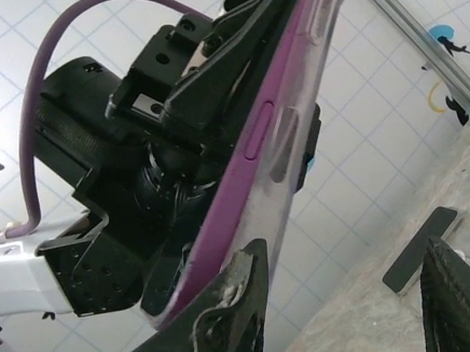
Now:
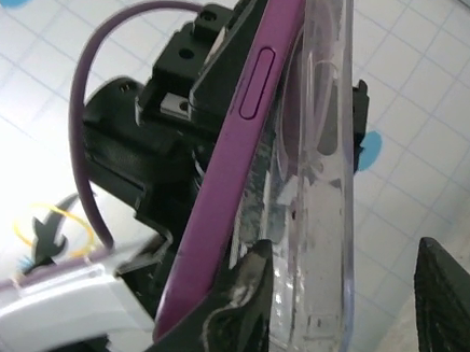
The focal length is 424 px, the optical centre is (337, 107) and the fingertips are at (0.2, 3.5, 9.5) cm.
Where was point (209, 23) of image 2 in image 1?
[188, 32]
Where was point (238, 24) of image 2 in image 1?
[225, 49]
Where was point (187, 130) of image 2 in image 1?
[154, 131]
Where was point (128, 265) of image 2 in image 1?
[52, 243]
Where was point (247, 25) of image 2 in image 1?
[234, 52]
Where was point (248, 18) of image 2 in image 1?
[235, 47]
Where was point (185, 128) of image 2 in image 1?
[153, 128]
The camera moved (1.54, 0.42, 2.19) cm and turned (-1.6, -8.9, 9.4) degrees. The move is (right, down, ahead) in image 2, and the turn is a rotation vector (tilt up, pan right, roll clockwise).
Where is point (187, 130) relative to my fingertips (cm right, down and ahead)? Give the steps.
Same point in image 1: (154, 131)
Lens distortion: small
Corrected for the turn = (154, 131) rotated by (1.6, 8.9, -9.4) degrees = (233, 141)
Disparity in x = 233 − 187 = 46 px
Pixels from centre = 233 − 337 = -104 px
Depth = (focal length × move right − pixels from centre × move ahead) / disparity = (424 × 1.54 − (-104) × 2.19) / 46 = (652.96 − (-227.76)) / 46 = 880.72 / 46 = 19.1 cm
Right of the camera = (x − centre x) × depth / focal length = (187 − 337) × 19.1 / 424 = -6.8 cm
Down from the camera = (y − centre y) × depth / focal length = (130 − 107) × 19.1 / 424 = 1.0 cm
Offset = (right, down, depth) − fingertips = (-6.8, 1.0, 19.1) − (0.2, 3.5, 9.5) = (-7.0, -2.5, 9.6) cm
Would closing now pinch that exact spot? no
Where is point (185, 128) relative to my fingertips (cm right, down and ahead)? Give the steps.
Same point in image 1: (153, 128)
Lens distortion: small
Corrected for the turn = (153, 128) rotated by (1.6, 8.9, -9.4) degrees = (231, 138)
Disparity in x = 231 − 185 = 46 px
Pixels from centre = 231 − 337 = -106 px
Depth = (focal length × move right − pixels from centre × move ahead) / disparity = (424 × 1.54 − (-106) × 2.19) / 46 = (652.96 − (-232.14)) / 46 = 885.1 / 46 = 19.2 cm
Right of the camera = (x − centre x) × depth / focal length = (185 − 337) × 19.2 / 424 = -6.9 cm
Down from the camera = (y − centre y) × depth / focal length = (128 − 107) × 19.2 / 424 = 1.0 cm
Offset = (right, down, depth) − fingertips = (-6.9, 1.0, 19.2) − (0.2, 3.5, 9.5) = (-7.1, -2.5, 9.7) cm
Would closing now pinch that exact spot? no
